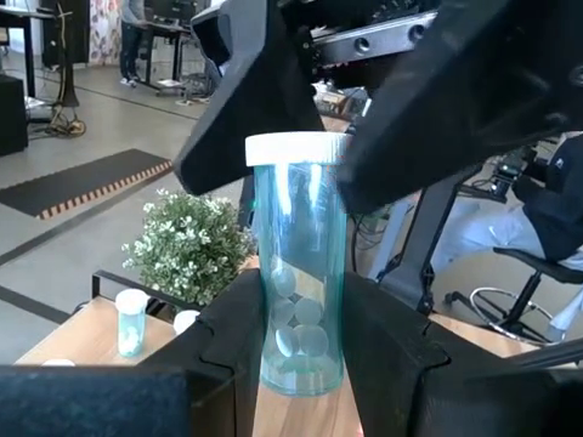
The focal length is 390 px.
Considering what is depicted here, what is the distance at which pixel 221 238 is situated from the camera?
1.726ft

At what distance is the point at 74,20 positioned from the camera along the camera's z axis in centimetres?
408.7

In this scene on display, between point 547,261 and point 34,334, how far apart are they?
2012 mm

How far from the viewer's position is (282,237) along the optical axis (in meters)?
0.097

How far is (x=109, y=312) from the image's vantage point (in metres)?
0.408

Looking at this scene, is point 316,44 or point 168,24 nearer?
point 316,44

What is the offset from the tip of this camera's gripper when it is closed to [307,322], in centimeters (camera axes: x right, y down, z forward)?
(0.0, 0.6, -1.2)

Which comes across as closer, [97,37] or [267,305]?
[267,305]

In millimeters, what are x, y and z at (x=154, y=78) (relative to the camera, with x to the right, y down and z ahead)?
(-1944, -1991, 5486)

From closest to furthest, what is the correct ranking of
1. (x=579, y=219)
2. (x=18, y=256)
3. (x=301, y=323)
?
1. (x=301, y=323)
2. (x=579, y=219)
3. (x=18, y=256)

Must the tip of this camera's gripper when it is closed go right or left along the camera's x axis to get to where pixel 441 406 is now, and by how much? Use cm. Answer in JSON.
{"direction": "right", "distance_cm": 1.7}

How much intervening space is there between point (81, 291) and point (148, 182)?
4.453ft

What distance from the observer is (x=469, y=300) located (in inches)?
85.51

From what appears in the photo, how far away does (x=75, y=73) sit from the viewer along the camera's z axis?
5422mm

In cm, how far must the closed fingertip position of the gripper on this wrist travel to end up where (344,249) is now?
1.7

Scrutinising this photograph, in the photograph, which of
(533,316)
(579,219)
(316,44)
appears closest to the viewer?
(316,44)

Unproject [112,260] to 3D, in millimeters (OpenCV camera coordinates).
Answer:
(-960, 224, 2050)

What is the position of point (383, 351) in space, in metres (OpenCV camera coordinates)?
(0.017, 0.025, 0.075)

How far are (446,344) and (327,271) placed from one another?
36mm

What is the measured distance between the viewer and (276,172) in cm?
9.6

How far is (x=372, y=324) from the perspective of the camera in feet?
0.261

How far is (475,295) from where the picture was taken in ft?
7.459

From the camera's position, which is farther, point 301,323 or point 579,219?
point 579,219

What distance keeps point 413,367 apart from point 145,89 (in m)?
6.103

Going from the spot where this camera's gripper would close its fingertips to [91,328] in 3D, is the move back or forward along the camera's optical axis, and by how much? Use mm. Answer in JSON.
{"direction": "forward", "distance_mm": 274}

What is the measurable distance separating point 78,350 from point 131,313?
69 mm

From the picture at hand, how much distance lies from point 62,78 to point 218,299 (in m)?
4.739
